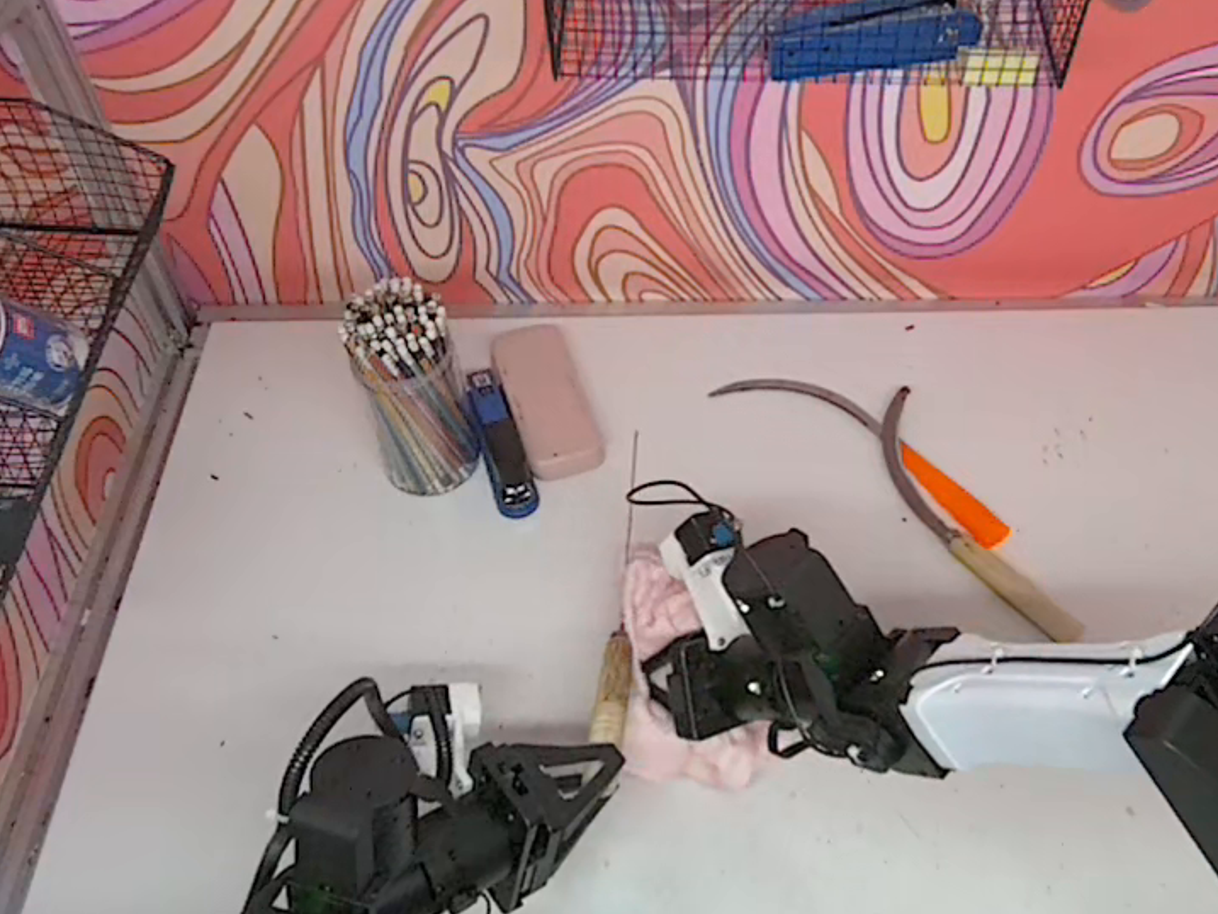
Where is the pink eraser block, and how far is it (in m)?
(552, 396), 1.124 m
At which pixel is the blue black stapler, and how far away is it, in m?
(498, 435), 1.079 m
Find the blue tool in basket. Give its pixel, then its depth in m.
(930, 28), 0.874 m
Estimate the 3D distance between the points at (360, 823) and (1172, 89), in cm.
89.0
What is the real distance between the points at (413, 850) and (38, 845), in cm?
38.3
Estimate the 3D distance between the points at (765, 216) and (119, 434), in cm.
64.3
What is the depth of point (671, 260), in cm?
123.0
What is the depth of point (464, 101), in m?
1.092
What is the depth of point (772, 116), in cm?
111.7
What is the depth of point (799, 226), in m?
1.198
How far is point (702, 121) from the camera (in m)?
1.118
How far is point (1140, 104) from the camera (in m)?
1.100
